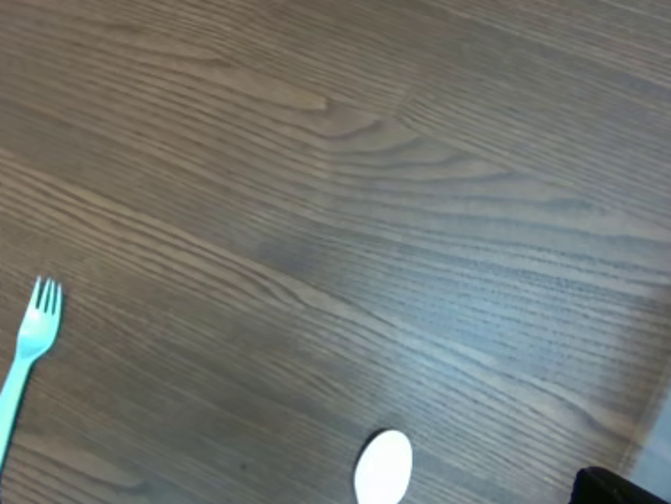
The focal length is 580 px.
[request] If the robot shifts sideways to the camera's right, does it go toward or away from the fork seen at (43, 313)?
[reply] away from
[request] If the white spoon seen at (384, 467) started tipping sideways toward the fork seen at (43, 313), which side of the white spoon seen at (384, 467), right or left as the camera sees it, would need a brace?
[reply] left
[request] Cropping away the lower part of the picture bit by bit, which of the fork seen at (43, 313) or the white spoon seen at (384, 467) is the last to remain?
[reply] the fork
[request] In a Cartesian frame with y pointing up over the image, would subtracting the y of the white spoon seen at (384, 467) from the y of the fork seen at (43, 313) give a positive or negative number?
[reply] positive
